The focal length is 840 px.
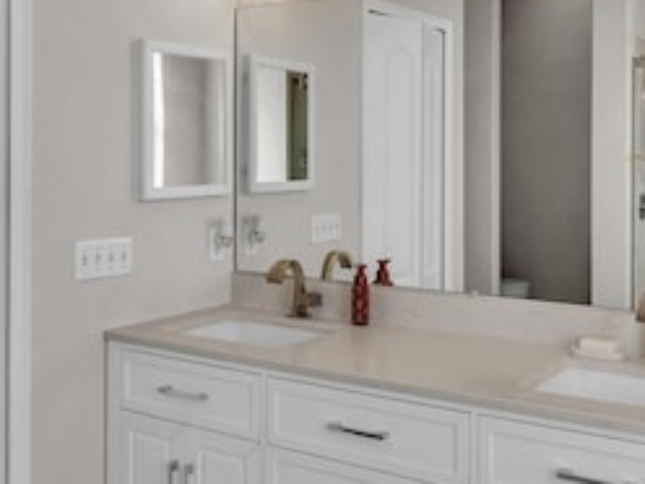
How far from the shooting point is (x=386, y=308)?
2.74m

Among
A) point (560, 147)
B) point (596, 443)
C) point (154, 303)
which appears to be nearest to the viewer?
point (596, 443)

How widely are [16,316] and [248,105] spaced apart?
1.05 meters

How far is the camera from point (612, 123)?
224 centimetres

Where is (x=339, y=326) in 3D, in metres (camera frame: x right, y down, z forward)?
(0.06, 0.27, 2.76)

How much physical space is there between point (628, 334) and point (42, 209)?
65.4 inches

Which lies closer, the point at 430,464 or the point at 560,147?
the point at 430,464

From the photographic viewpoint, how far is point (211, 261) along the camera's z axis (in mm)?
2991

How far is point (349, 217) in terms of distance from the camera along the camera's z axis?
281cm

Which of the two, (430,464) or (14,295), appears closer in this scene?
(430,464)

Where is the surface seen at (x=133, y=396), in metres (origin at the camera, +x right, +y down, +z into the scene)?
(-0.55, 0.45, 2.62)

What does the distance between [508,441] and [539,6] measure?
1.24m

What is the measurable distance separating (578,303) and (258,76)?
53.2 inches

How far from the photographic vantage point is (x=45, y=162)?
244cm

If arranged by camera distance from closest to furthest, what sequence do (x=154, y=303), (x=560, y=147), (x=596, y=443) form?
(x=596, y=443) < (x=560, y=147) < (x=154, y=303)

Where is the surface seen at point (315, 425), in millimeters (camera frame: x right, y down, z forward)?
(-8, 454, 2185)

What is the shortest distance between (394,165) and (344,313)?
0.53 meters

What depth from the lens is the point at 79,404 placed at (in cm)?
262

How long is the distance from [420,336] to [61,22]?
1.40 metres

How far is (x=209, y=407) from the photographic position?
2403 millimetres

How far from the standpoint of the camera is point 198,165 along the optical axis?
2.89 metres

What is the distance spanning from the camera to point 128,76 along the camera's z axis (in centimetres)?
266

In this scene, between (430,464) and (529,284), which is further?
(529,284)
